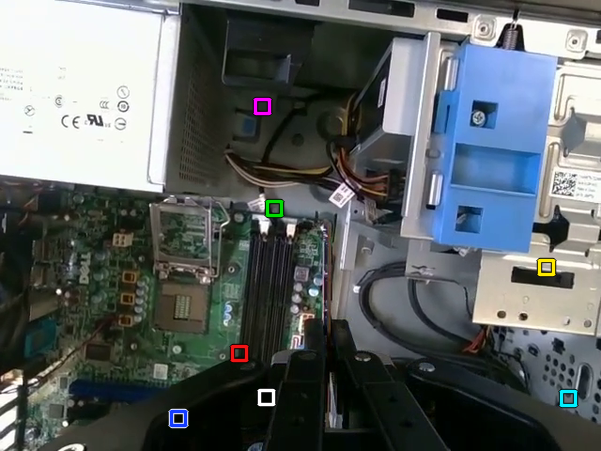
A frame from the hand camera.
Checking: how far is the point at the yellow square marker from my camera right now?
6.5 in
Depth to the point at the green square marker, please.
12.4 in
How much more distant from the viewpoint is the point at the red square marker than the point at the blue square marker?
8.7 in
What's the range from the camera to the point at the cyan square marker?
9.2 in
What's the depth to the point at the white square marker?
4.3 in
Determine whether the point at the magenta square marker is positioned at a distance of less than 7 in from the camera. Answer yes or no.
no
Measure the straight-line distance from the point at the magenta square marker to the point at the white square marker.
10.0 in
